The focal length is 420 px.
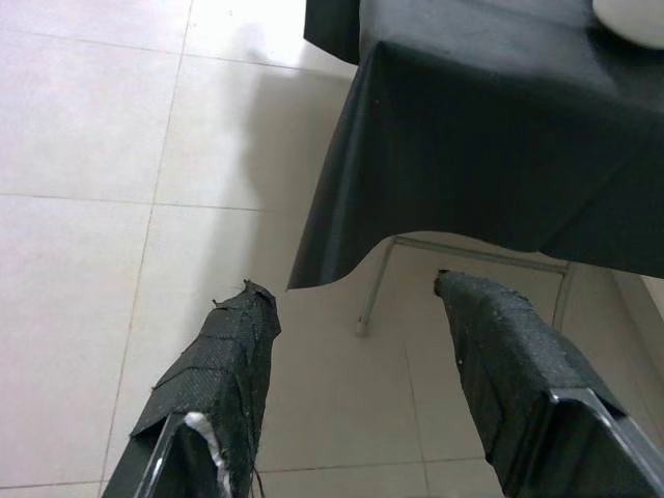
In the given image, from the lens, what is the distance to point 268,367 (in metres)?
0.092

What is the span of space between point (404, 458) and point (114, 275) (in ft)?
2.195

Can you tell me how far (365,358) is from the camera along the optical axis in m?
0.851

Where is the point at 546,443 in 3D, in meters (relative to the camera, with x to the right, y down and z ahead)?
(0.032, 0.030, 0.063)

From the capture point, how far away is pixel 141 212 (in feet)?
2.961

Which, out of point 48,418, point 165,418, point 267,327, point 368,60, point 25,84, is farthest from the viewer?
point 25,84

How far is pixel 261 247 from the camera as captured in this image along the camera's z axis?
922 millimetres

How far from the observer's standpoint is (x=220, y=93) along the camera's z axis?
110.9 cm

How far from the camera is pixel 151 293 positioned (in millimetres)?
826

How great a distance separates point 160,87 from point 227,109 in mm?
181

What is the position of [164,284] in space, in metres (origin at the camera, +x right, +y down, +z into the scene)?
(-0.343, 0.072, 0.839)

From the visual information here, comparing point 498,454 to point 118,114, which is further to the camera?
point 118,114

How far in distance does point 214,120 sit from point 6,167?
1.502 feet

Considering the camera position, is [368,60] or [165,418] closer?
[165,418]

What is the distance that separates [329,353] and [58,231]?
60.5 cm

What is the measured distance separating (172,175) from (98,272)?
0.890ft

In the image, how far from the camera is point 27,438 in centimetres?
67.0

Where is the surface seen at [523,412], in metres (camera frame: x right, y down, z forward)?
(0.029, 0.025, 0.064)

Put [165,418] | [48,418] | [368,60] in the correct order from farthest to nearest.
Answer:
1. [48,418]
2. [368,60]
3. [165,418]

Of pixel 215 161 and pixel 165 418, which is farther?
pixel 215 161

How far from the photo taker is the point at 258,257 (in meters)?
0.908

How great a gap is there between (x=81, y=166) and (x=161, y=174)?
17.0 centimetres

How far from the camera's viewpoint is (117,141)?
0.972 m
